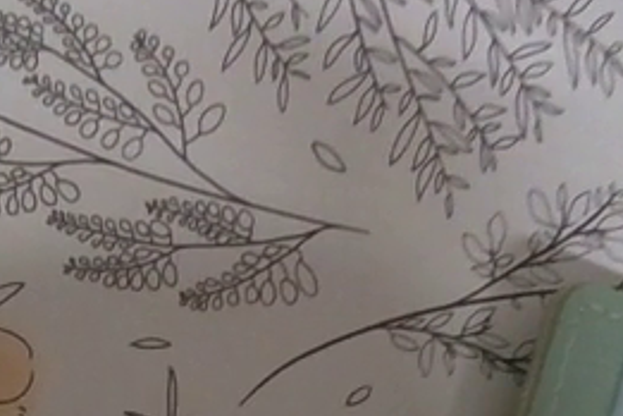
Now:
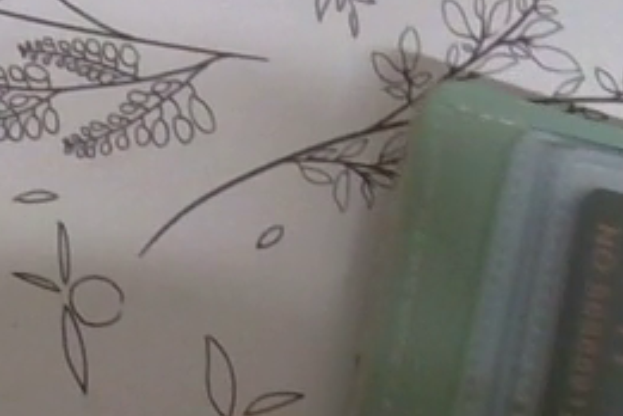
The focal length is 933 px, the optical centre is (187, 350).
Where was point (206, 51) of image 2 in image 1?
[314, 221]
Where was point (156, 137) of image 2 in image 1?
[263, 296]
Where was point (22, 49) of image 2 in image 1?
[149, 206]
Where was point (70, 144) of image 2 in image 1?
[185, 297]
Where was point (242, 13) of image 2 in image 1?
[349, 188]
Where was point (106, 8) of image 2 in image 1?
[228, 174]
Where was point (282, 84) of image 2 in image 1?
[381, 257]
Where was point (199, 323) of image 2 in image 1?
out of view
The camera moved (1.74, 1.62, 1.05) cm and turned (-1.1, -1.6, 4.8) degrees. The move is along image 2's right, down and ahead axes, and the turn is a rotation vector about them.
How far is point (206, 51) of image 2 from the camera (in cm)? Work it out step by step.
Same point in image 1: (314, 221)
Lens distortion: small
Without the rotation = (314, 221) rotated by (1.1, 1.6, -4.8) degrees = (329, 191)
Disparity in y = 191 - 51 = 140 px
Pixels from centre = 191 - 350 = -159 px
Depth = (focal length * move down - pixels from centre * move ahead) / disparity = (933 * 1.62 - (-159) * 1.05) / 140 = (1511.46 - (-166.95)) / 140 = 1678.41 / 140 = 12.0 cm
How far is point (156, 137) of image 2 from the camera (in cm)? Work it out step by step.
Same point in image 1: (263, 296)
Lens distortion: small
Without the rotation = (263, 296) rotated by (1.1, 1.6, -4.8) degrees = (284, 271)
Disparity in y = 271 - 137 = 134 px
Pixels from centre = 271 - 350 = -79 px
Depth = (focal length * move down - pixels from centre * move ahead) / disparity = (933 * 1.62 - (-79) * 1.05) / 134 = (1511.46 - (-82.95)) / 134 = 1594.41 / 134 = 11.9 cm
